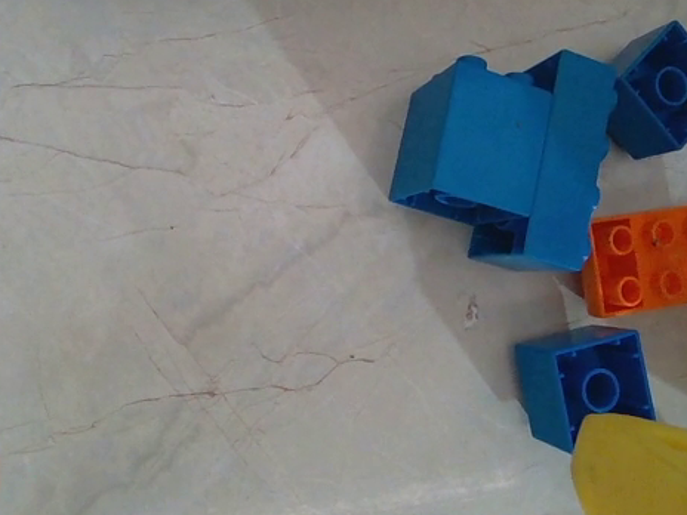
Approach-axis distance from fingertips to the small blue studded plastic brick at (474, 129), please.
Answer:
3.6 in
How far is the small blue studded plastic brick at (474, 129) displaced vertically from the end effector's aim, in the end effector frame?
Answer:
up: 1.0 in
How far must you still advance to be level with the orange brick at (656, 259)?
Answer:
3.8 in
